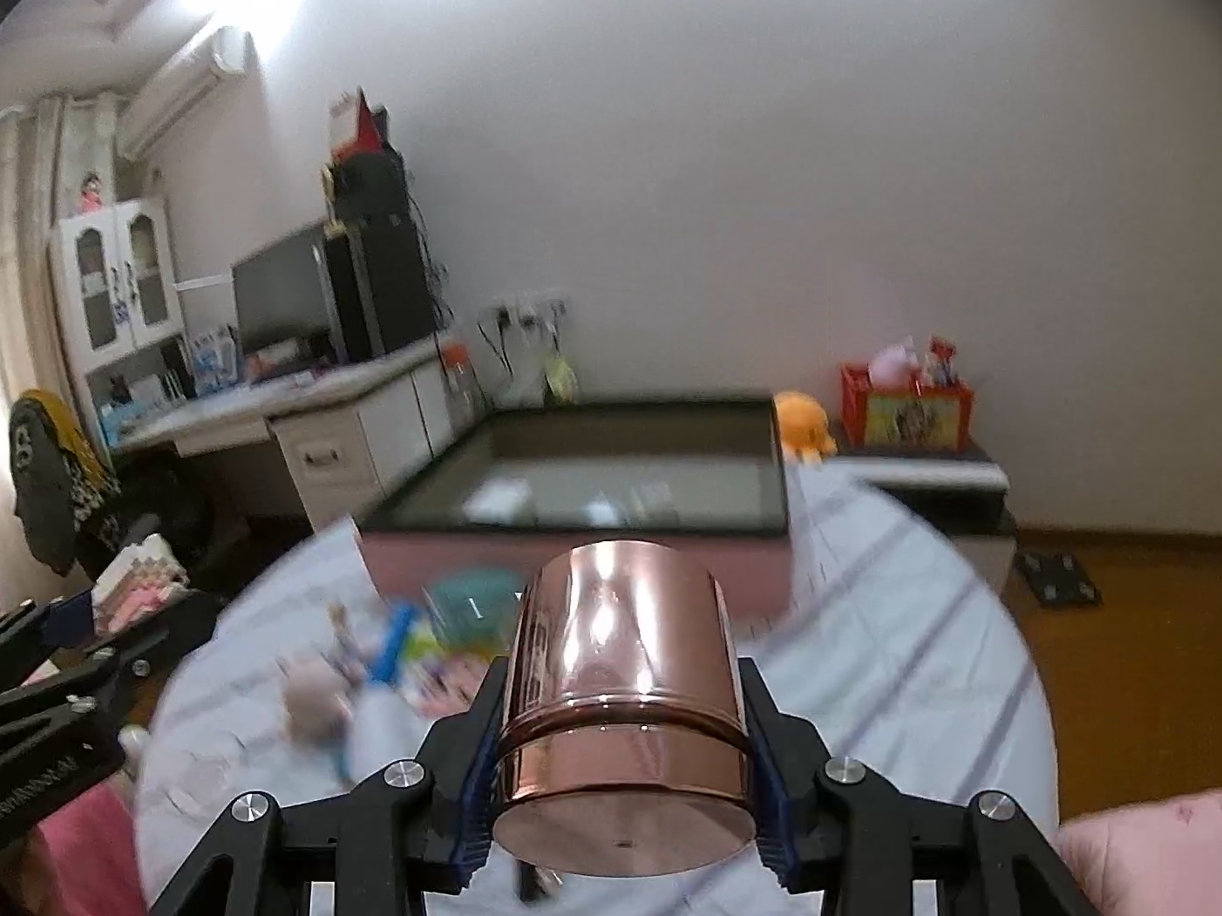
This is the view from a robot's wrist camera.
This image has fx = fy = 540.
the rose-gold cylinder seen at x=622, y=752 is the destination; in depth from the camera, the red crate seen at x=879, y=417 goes closer
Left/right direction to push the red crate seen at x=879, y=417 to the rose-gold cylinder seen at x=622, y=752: left.
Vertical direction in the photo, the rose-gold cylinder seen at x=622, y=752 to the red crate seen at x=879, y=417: up.
